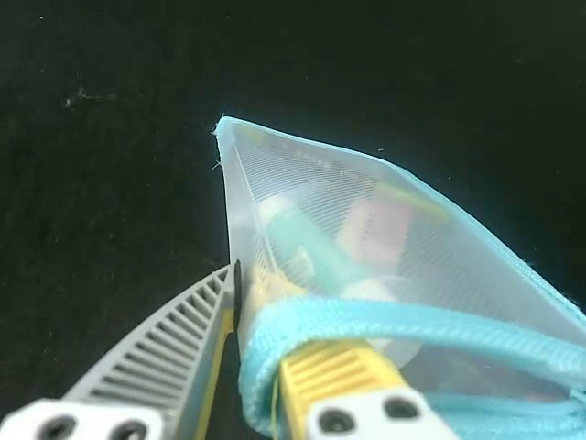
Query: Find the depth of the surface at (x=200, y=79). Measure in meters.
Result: The camera is 0.334 m from the surface at (x=200, y=79).
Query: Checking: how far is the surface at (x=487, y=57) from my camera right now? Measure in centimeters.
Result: About 36.6 cm.
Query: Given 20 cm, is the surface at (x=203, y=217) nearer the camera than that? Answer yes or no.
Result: no
